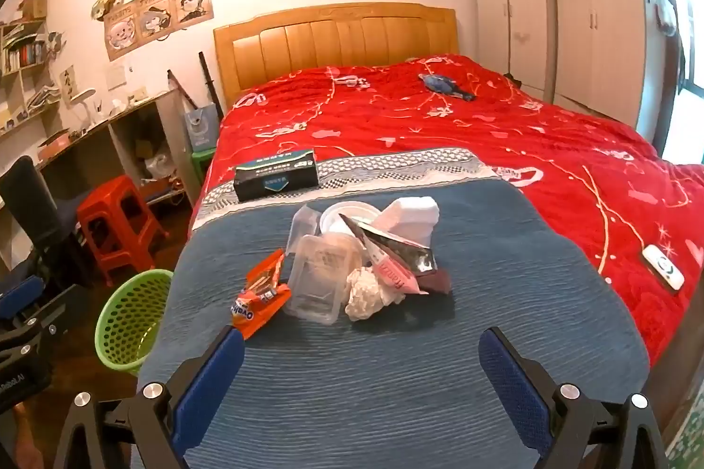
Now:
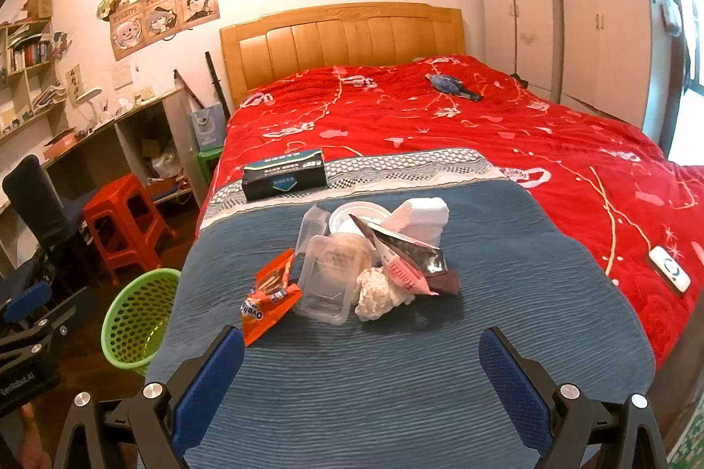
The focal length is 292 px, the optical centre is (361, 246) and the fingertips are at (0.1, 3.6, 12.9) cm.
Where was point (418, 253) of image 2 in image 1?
[408, 252]
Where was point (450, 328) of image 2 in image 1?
[441, 327]
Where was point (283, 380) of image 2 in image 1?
[274, 379]
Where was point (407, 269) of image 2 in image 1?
[397, 269]
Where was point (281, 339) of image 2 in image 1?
[271, 339]
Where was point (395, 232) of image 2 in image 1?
[385, 231]
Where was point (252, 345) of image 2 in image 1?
[244, 345]
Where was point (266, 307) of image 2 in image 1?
[256, 306]
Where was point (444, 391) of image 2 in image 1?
[436, 390]
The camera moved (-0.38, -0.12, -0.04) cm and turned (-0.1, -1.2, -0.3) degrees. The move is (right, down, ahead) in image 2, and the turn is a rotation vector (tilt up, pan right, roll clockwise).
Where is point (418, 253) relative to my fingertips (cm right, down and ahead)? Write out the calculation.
Same point in image 1: (408, 252)
Lens distortion: small
Without the rotation = (408, 252) rotated by (0.1, 1.2, 0.3) degrees = (414, 252)
Parallax in x = 414 − 418 = -4 px, too small to triangulate
Depth by eye ≈ 27.6 cm
Right of the camera = (x − centre x) × depth / focal length = (418 − 361) × 27.6 / 292 = 5.4 cm
Down from the camera = (y − centre y) × depth / focal length = (253 − 246) × 27.6 / 292 = 0.7 cm
Offset = (right, down, depth) − fingertips = (5.4, 0.7, 27.6) − (0.1, 3.6, 12.9) = (5.3, -2.9, 14.7) cm
If I closed now, would that point be between the fingertips? no
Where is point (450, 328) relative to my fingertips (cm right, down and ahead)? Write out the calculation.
Same point in image 1: (441, 327)
Lens distortion: small
Without the rotation = (441, 327) rotated by (0.1, 1.2, 0.3) degrees = (447, 327)
Parallax in x = 447 − 450 = -3 px, too small to triangulate
Depth by eye ≈ 27.9 cm
Right of the camera ≈ 9.1 cm
Down from the camera ≈ 8.4 cm
Offset = (right, down, depth) − fingertips = (9.1, 8.4, 27.9) − (0.1, 3.6, 12.9) = (9.0, 4.8, 15.0) cm
If I closed now, would that point be between the fingertips? no
